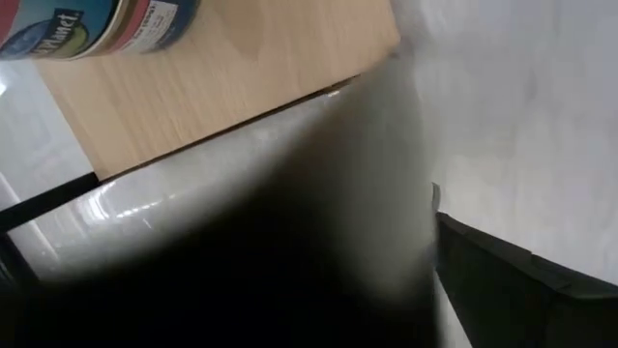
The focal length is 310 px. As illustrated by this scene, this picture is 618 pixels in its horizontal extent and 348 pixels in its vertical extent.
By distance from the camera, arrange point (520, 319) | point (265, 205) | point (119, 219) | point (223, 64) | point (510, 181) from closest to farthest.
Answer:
point (520, 319) → point (223, 64) → point (510, 181) → point (265, 205) → point (119, 219)

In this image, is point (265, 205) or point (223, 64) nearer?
point (223, 64)

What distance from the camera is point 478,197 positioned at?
0.185m

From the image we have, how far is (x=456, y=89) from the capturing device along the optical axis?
0.546ft

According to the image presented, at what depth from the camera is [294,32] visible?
0.456 feet

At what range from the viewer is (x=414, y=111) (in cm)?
17.4

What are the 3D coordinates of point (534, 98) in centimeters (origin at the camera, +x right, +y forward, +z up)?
(11.6, 15.9, 3.9)

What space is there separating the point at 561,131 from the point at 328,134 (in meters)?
0.123

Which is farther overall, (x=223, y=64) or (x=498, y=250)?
(x=223, y=64)

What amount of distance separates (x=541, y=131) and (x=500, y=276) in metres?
0.131

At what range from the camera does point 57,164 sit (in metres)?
0.258

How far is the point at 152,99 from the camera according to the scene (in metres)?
0.165

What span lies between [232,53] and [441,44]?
0.346 feet

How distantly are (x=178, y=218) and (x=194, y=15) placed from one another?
6.18 inches

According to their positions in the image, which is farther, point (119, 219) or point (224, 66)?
point (119, 219)

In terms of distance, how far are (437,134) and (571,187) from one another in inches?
3.09

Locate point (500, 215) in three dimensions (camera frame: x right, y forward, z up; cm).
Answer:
(11.5, 18.5, -2.5)

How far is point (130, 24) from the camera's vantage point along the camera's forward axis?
0.123 metres

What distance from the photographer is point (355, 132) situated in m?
0.181

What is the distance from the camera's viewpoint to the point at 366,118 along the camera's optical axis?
177mm

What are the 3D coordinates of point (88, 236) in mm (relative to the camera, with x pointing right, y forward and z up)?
(-200, 283, -57)

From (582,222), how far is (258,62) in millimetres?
199

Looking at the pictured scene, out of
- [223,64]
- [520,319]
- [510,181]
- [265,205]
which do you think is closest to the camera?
[520,319]
